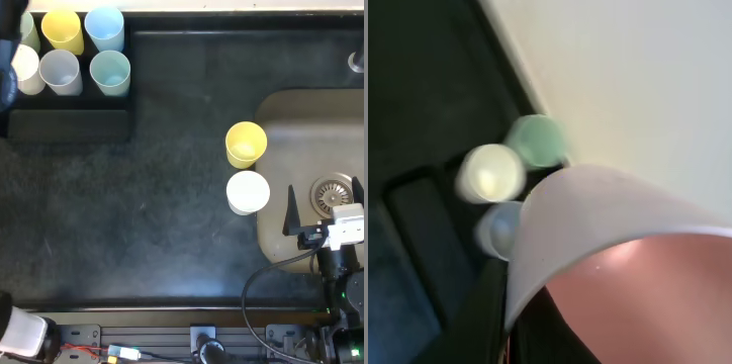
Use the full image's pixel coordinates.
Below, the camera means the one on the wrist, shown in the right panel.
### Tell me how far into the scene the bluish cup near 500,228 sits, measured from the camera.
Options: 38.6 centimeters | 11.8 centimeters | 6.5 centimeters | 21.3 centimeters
38.6 centimeters

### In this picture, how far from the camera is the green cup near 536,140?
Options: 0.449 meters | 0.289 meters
0.449 meters

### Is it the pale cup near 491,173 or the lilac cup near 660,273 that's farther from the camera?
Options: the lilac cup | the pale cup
the pale cup

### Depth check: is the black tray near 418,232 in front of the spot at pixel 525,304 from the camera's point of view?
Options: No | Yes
No

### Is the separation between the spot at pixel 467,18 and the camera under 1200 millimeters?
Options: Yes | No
Yes

